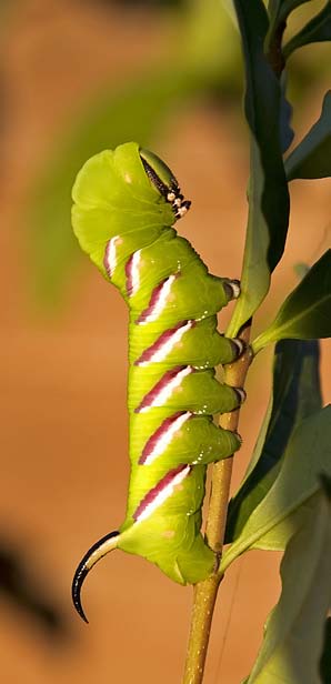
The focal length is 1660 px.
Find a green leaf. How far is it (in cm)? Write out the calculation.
Location: (277, 424)
Endpoints: (228, 542), (314, 340)
Size in the image = √((314 - 228)² + (542 - 340)²) = 220 px
Actual size ≈ 3.5 cm
Distance = focal length · actual size / size in the image = 1660 · 3.5 / 220 = 26.4 cm
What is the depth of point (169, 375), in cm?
26.8
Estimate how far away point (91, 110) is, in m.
0.20
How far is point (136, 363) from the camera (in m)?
0.27
